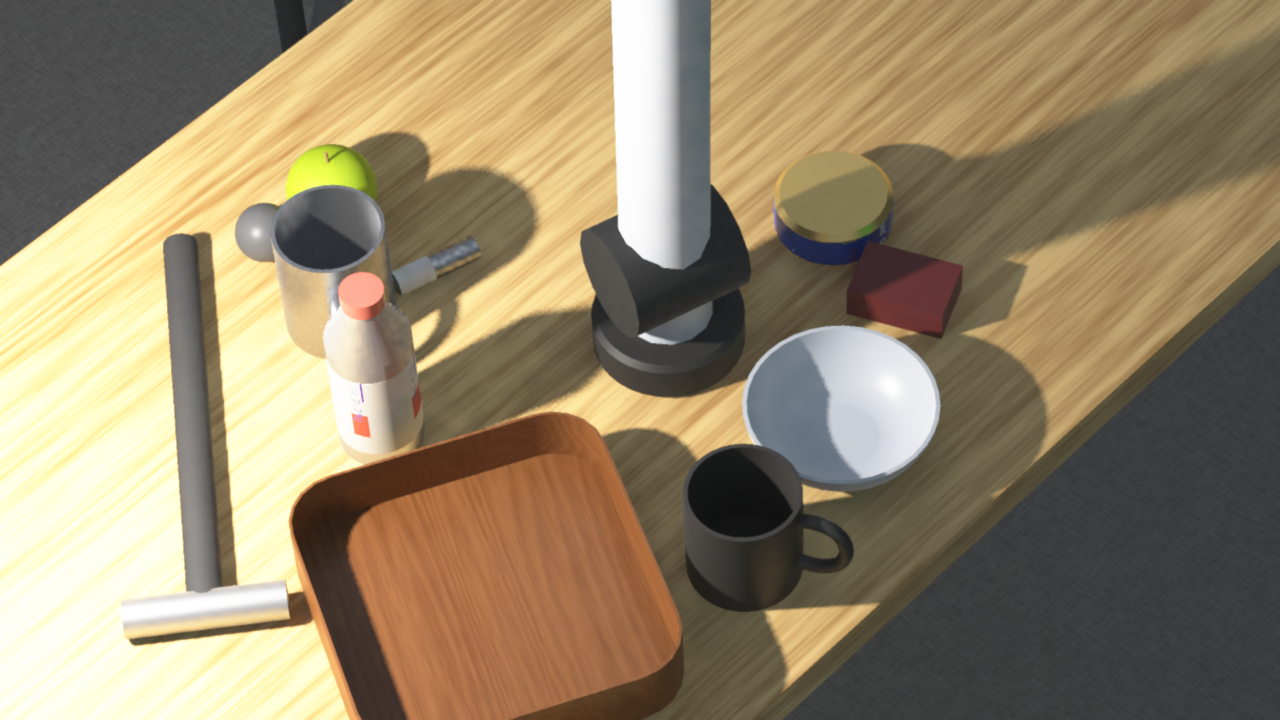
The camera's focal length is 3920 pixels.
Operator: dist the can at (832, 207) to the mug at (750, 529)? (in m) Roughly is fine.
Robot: Going straight from the can at (832, 207) to the mug at (750, 529) covers 0.3 m.
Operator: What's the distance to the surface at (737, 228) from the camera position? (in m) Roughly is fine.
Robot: From the lens, the surface at (737, 228) is about 2.7 m away.
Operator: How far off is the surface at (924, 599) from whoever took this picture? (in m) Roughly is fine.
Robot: The surface at (924, 599) appears at a camera distance of 3.6 m.
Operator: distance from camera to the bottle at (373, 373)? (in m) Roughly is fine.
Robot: The bottle at (373, 373) lies at roughly 2.6 m from the camera.
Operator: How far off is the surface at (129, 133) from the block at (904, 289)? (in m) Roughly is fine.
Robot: Measured in 3D, the distance from the block at (904, 289) to the surface at (129, 133) is 1.5 m.
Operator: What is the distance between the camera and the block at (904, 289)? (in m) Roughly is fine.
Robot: The camera sees the block at (904, 289) at a depth of 2.7 m.
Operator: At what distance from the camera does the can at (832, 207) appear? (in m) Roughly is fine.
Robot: The range from the camera to the can at (832, 207) is 2.8 m.
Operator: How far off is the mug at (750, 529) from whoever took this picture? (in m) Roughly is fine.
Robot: Relative to the camera, the mug at (750, 529) sits at a depth of 2.6 m.
